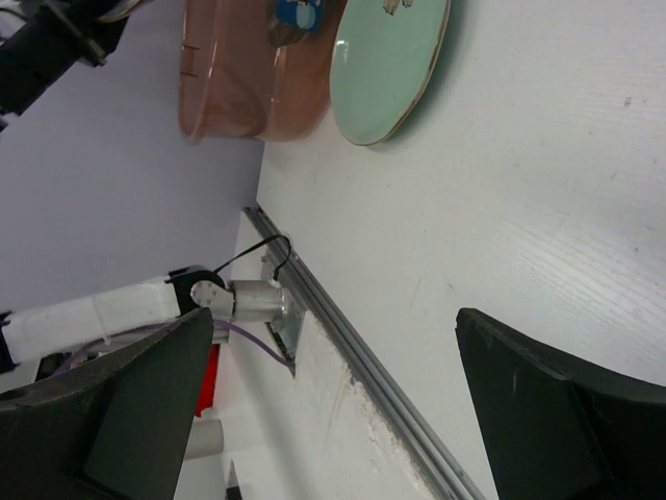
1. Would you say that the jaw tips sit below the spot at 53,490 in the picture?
No.
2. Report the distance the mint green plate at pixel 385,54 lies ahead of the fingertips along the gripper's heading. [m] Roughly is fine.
The mint green plate at pixel 385,54: 0.34 meters.
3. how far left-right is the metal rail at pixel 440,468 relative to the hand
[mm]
Just about 83 millimeters to the right.
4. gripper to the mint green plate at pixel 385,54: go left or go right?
Going by the photo, right.
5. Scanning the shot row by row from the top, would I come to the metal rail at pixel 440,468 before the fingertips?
No.
